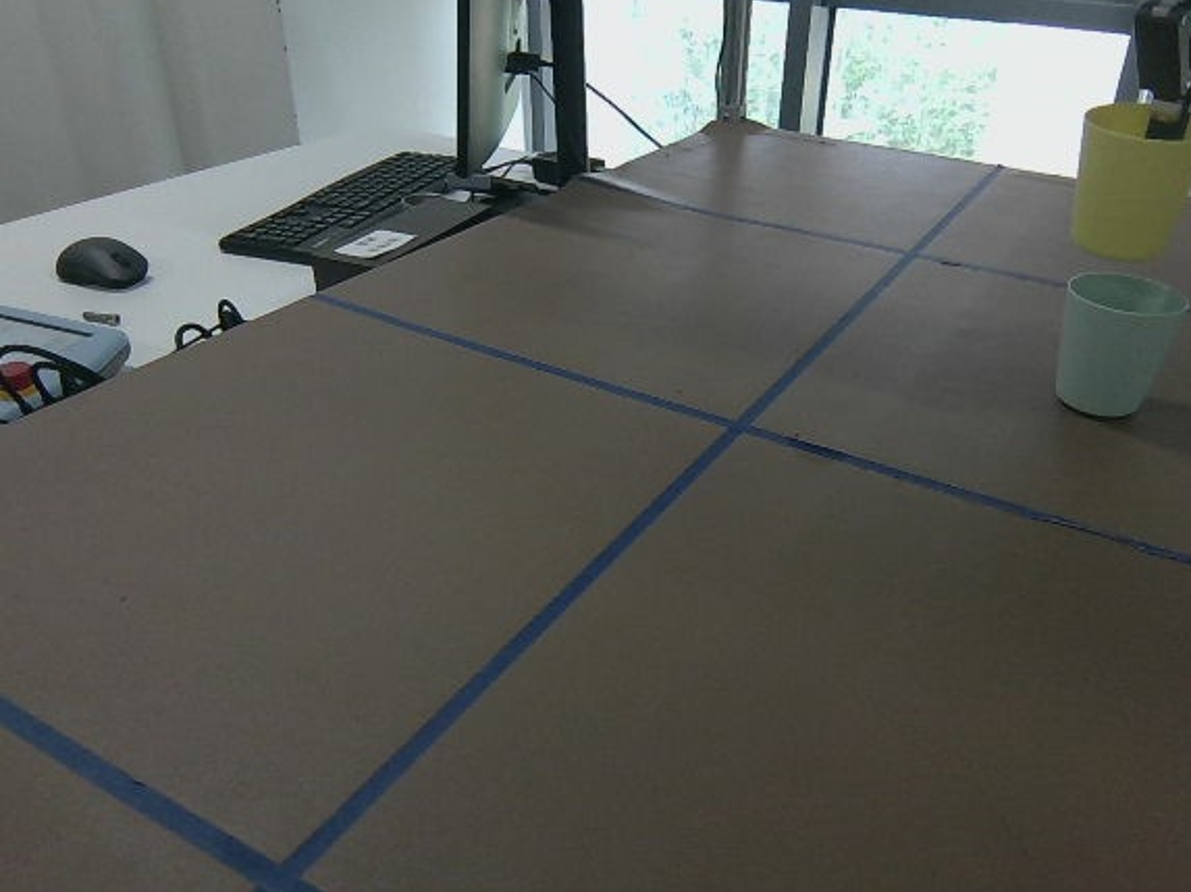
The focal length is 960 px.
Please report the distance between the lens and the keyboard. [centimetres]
120.9cm
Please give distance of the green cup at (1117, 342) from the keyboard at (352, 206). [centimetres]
92.5cm
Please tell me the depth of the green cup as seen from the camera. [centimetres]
64.3cm
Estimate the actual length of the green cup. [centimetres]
10.6cm
